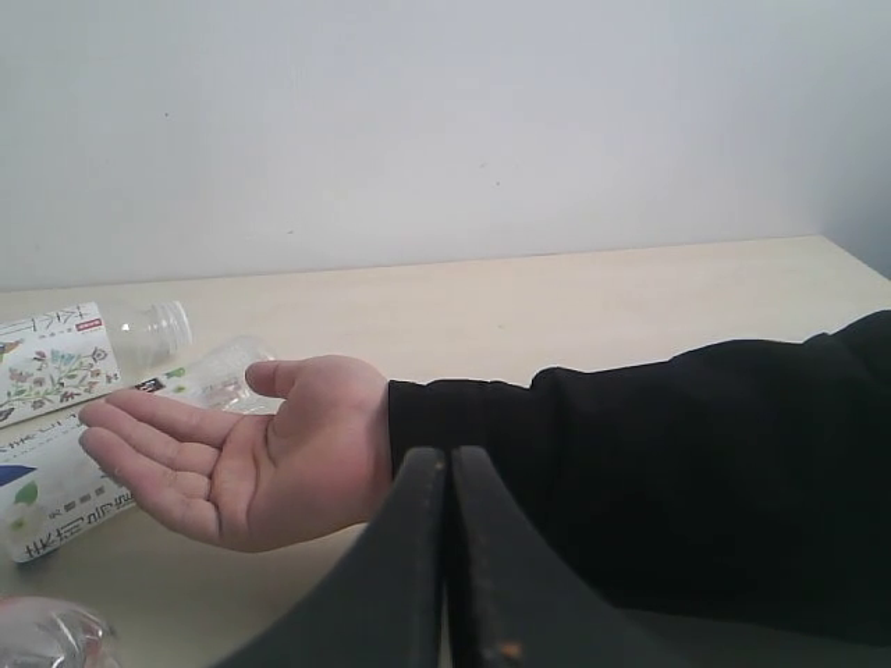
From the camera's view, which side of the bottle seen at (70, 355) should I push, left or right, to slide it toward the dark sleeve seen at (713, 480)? left
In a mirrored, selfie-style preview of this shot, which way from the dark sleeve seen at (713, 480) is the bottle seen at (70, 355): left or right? right
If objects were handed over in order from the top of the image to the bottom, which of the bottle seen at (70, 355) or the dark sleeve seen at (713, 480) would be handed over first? the bottle
